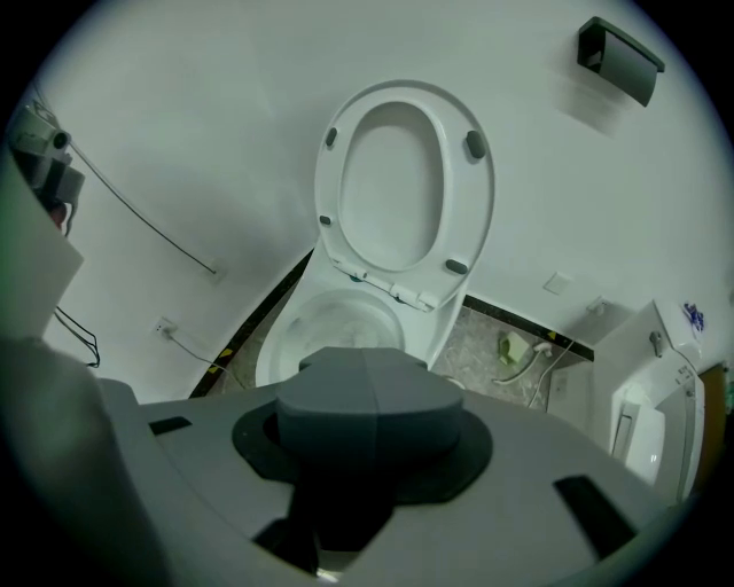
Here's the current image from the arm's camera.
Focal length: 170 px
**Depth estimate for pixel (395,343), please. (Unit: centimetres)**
45cm.

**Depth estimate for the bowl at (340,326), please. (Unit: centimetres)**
55cm.

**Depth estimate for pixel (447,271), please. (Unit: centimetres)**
30cm.

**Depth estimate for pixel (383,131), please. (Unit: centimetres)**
24cm.

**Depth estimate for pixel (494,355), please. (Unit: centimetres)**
69cm.

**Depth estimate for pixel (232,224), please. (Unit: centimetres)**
60cm.

